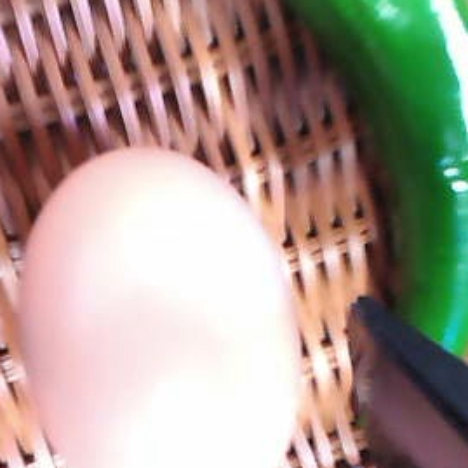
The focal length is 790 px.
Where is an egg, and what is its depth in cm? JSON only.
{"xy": [160, 340], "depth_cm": 11.5}
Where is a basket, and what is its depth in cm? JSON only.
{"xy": [87, 14], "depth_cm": 14.1}
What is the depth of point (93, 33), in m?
0.142
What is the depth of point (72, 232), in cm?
12.0
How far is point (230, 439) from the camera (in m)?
0.116
